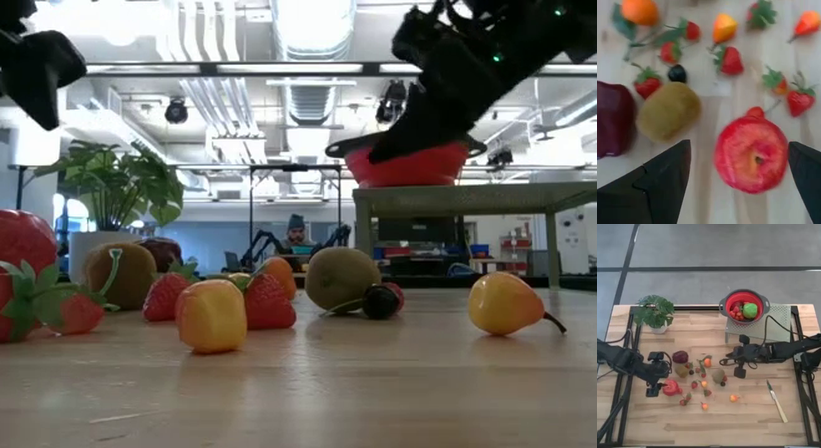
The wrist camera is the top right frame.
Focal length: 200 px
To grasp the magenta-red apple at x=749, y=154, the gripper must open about 7.2 centimeters.
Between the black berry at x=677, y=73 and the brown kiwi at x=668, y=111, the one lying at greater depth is the black berry.
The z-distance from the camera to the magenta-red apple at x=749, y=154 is 18.3 centimeters.
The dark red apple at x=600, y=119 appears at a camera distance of 19.7 centimeters.
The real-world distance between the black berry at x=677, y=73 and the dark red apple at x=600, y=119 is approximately 9.7 centimeters.
